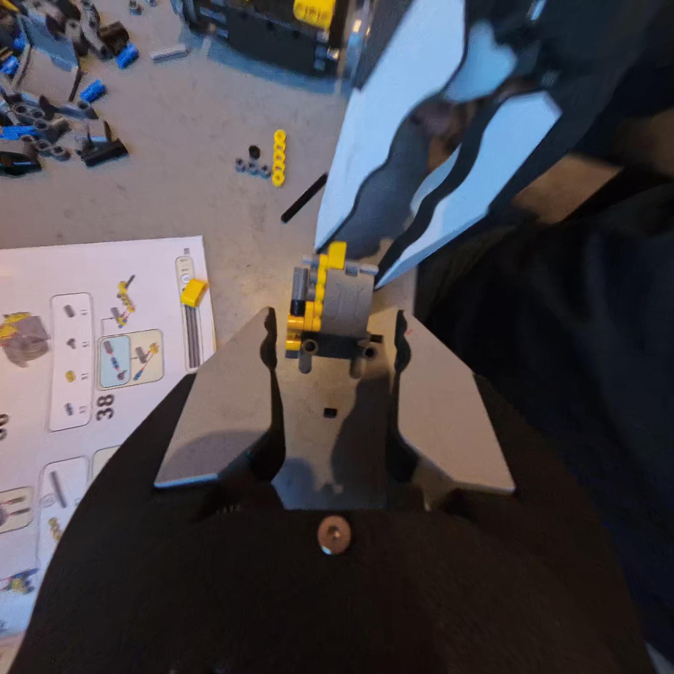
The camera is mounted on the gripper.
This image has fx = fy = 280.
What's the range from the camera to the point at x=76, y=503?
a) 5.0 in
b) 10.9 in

a

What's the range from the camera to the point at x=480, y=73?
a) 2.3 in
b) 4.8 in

b

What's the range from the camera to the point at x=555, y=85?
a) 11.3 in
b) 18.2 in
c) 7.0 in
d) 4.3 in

d

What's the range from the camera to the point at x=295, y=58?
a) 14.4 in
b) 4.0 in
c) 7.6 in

c

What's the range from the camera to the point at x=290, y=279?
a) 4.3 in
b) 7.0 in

b

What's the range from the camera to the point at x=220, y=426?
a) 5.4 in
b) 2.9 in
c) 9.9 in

b

